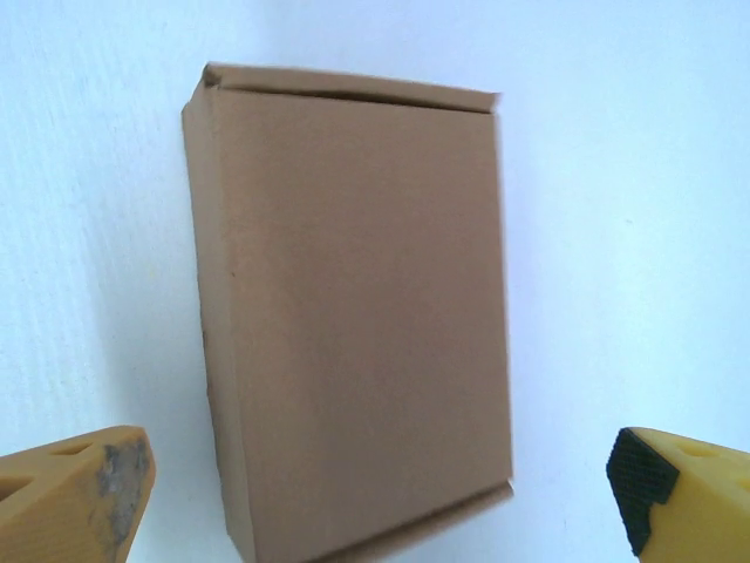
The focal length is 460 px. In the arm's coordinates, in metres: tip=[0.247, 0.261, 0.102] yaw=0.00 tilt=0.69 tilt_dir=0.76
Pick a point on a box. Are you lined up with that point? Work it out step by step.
Box: at (360, 434)
Where the gripper would land, going straight down: (306, 406)
Offset right in the image ≈ 0.017 m
Offset up in the image ≈ -0.011 m
Image right, in the arm's axes = (cos(yaw), sin(yaw)) = (cos(0.00), sin(0.00)) = (1.000, 0.000)
Image up, in the arm's axes = (-sin(yaw), cos(yaw)) = (0.000, 1.000)
Move = offset right * image right + offset up * image up = 0.017 * (1.000, 0.000) + (-0.011) * (0.000, 1.000) = (0.017, -0.011) m
Goal = tip + move = (0.247, 0.261) + (0.017, -0.011) = (0.264, 0.250) m
Length of the move = sqrt(0.017^2 + (-0.011)^2) = 0.02025 m
Lined up (within 0.02 m)? 0.02025 >= 0.02, so no
